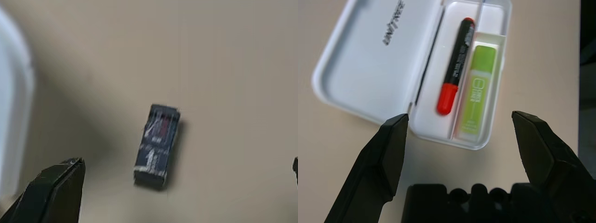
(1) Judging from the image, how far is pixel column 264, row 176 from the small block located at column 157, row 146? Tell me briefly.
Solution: I'd say 5.9 centimeters.
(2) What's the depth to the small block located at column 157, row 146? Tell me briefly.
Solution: Roughly 17.8 centimeters from the viewpoint.
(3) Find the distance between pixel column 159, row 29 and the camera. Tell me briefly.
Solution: 23.5 centimeters, roughly.
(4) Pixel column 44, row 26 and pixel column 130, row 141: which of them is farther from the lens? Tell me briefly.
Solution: Farther: pixel column 44, row 26
